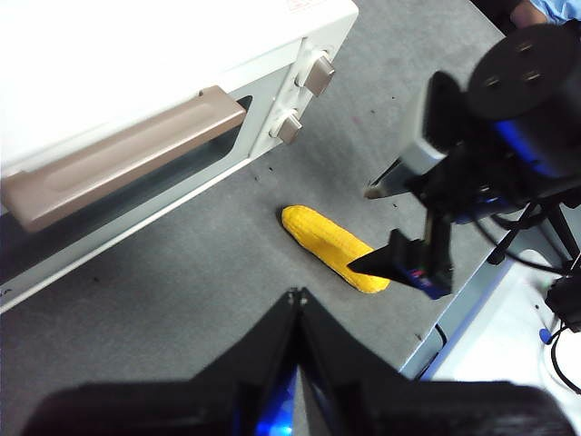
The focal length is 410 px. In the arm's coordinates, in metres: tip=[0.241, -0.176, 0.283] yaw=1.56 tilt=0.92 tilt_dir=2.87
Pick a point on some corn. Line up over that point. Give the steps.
Corn: at (331, 248)
Where the gripper would land: (199, 407)
Offset right in the image ~ 0.116 m
Offset up in the image ~ 0.149 m
Image right, in the arm's axes = (cos(yaw), sin(yaw)) = (cos(1.56), sin(1.56)) = (0.011, 1.000)
Image up, in the arm's axes = (-sin(yaw), cos(yaw)) = (-1.000, 0.011)
Move = offset right * image right + offset up * image up = 0.116 * (0.011, 1.000) + 0.149 * (-1.000, 0.011) = (-0.148, 0.118) m
Target = tip + move = (0.241, -0.176) + (-0.148, 0.118) = (0.093, -0.058) m
Distance to move = sqrt((-0.148)**2 + 0.118**2) = 0.189 m
Already lined up (within 0.02 m)? 0.189 >= 0.02, so no
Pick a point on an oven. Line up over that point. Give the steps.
Oven: at (137, 82)
Where the gripper would land: (199, 407)
Offset right in the image ~ -0.071 m
Offset up in the image ~ 0.139 m
Image right, in the arm's axes = (cos(yaw), sin(yaw)) = (cos(1.56), sin(1.56)) = (0.011, 1.000)
Image up, in the arm's axes = (-sin(yaw), cos(yaw)) = (-1.000, 0.011)
Move = offset right * image right + offset up * image up = -0.071 * (0.011, 1.000) + 0.139 * (-1.000, 0.011) = (-0.140, -0.069) m
Target = tip + move = (0.241, -0.176) + (-0.140, -0.069) = (0.101, -0.245) m
Distance to move = sqrt((-0.140)**2 + (-0.069)**2) = 0.156 m
Already lined up (within 0.02 m)? 0.156 >= 0.02, so no
